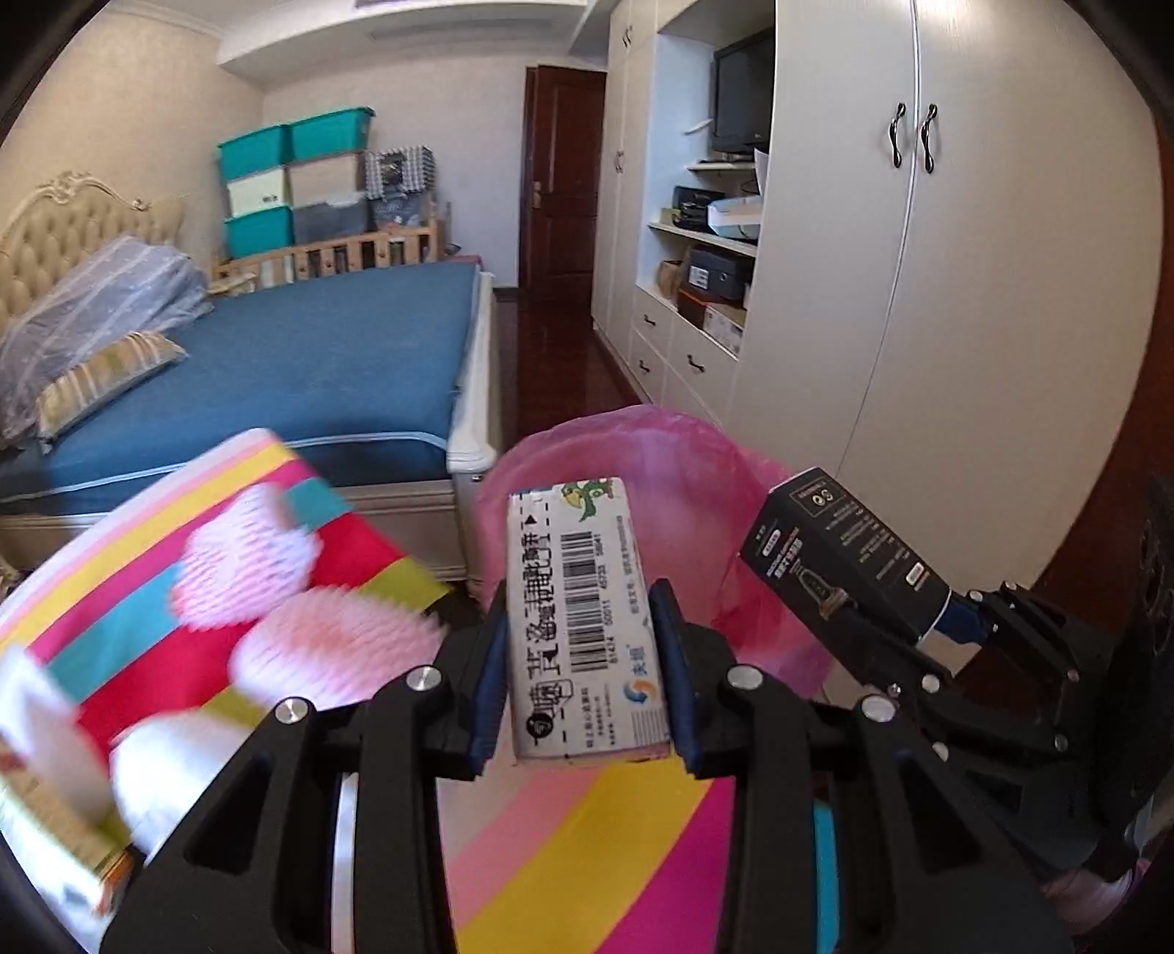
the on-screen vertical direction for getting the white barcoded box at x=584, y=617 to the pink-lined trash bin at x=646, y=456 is up
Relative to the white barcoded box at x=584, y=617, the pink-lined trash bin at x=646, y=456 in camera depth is farther.
